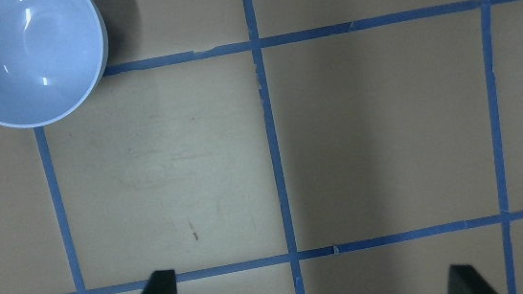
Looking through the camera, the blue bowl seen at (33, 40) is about 44.3 centimeters away.
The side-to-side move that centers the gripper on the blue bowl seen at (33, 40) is 25.6 centimeters to the left.
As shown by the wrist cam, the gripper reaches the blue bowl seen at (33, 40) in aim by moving up.
